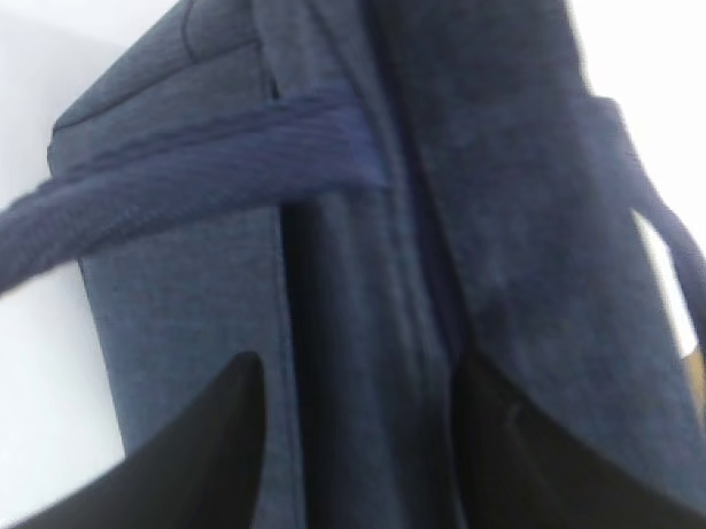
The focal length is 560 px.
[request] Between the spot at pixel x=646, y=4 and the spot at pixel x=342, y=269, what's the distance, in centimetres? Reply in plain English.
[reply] The distance separating the spot at pixel x=646, y=4 and the spot at pixel x=342, y=269 is roughly 42.8 cm.
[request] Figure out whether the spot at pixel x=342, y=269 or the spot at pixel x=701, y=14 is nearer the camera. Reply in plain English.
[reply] Comparing the spot at pixel x=701, y=14 with the spot at pixel x=342, y=269, the nearer to the camera is the spot at pixel x=342, y=269.
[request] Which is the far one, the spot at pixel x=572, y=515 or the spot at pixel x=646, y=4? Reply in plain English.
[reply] Of the spot at pixel x=572, y=515 and the spot at pixel x=646, y=4, the camera is farther from the spot at pixel x=646, y=4.
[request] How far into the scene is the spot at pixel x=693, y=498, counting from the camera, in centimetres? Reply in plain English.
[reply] The image puts the spot at pixel x=693, y=498 at a depth of 11.1 cm.
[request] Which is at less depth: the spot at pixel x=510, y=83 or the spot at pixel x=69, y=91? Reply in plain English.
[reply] Comparing the spot at pixel x=510, y=83 and the spot at pixel x=69, y=91, the smaller distance from the camera belongs to the spot at pixel x=510, y=83.
